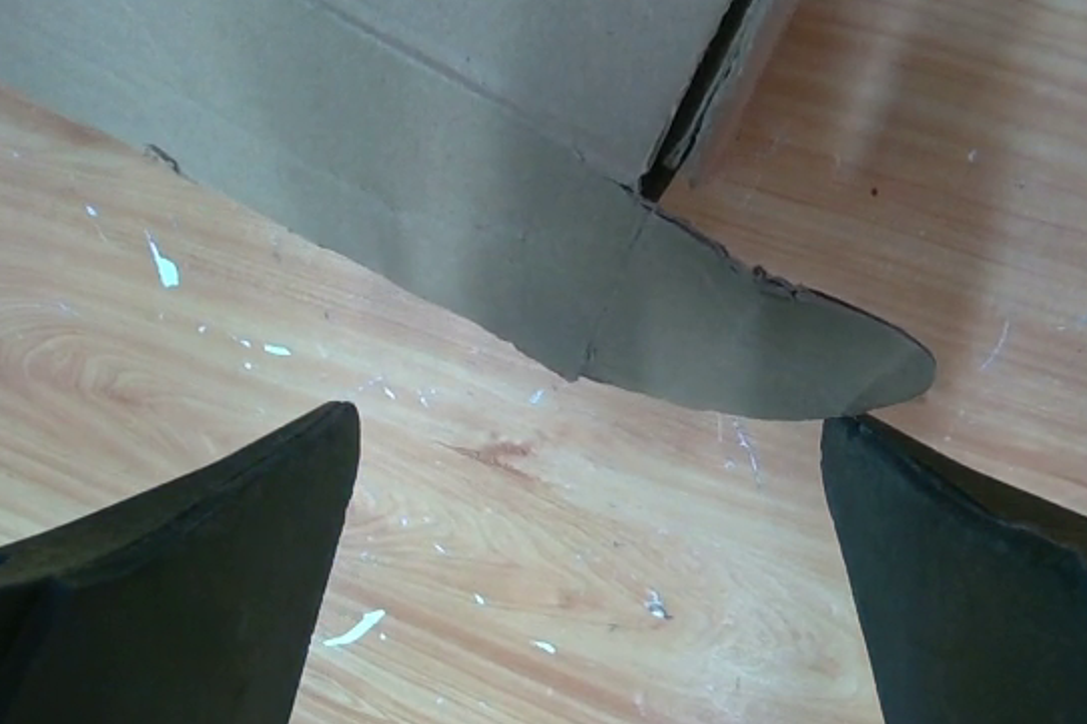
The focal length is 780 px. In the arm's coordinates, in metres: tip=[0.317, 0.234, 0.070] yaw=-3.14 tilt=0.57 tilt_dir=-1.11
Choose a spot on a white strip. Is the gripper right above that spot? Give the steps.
White strip: at (370, 618)
Going straight down, the gripper lands at: (628, 320)
Offset right in the image: about -0.089 m
Offset up in the image: about -0.120 m
Image right, in the arm's axes = (cos(yaw), sin(yaw)) = (cos(-3.14), sin(-3.14)) = (-1.000, -0.002)
Image up, in the arm's axes = (-sin(yaw), cos(yaw)) = (0.002, -1.000)
Move = offset right * image right + offset up * image up = -0.089 * (-1.000, -0.002) + (-0.120) * (0.002, -1.000) = (0.089, 0.120) m
New position = tip + move = (0.317, 0.234) + (0.089, 0.120) = (0.406, 0.354) m
Length of the move = sqrt(0.089^2 + 0.120^2) = 0.149 m
Lined up (within 0.02 m)? 0.149 >= 0.02, so no
